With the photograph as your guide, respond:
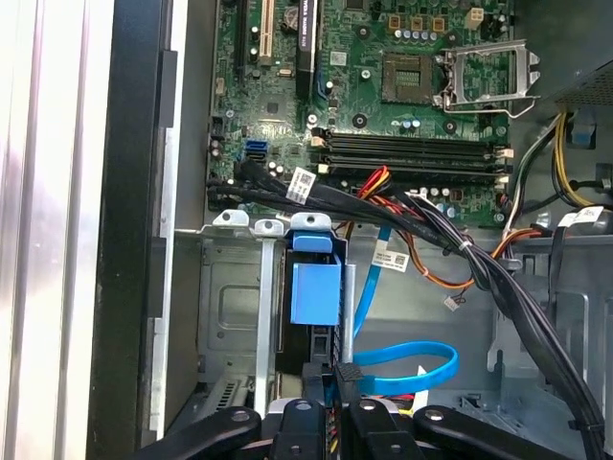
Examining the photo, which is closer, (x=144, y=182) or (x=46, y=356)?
(x=144, y=182)

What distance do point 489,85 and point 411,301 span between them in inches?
7.53

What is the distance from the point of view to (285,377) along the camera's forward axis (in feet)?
0.545

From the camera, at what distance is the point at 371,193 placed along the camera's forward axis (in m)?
0.249

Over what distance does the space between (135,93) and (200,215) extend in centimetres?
15.0

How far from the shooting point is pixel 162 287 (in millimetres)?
151

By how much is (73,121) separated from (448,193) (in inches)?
12.57

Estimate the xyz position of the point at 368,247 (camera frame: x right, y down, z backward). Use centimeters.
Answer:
(5.4, 1.1, -31.9)

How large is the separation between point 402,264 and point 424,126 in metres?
0.123

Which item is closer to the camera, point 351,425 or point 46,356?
point 351,425

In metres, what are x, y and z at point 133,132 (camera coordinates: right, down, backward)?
(-0.066, -0.039, -0.146)

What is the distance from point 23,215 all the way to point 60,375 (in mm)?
138

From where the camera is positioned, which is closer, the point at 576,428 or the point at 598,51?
the point at 576,428

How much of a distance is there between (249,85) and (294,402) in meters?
0.260

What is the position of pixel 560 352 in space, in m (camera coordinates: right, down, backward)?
(0.140, 0.064, -0.206)

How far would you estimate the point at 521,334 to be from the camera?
20.8cm

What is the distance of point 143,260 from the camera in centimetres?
14.4

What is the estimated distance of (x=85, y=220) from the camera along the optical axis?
0.320m

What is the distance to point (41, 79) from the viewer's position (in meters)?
0.320

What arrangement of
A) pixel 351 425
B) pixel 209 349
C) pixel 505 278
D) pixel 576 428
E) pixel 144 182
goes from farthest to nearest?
pixel 209 349 > pixel 505 278 > pixel 576 428 > pixel 144 182 > pixel 351 425

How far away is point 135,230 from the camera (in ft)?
0.474

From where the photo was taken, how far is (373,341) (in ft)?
1.053

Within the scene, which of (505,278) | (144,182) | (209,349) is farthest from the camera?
(209,349)
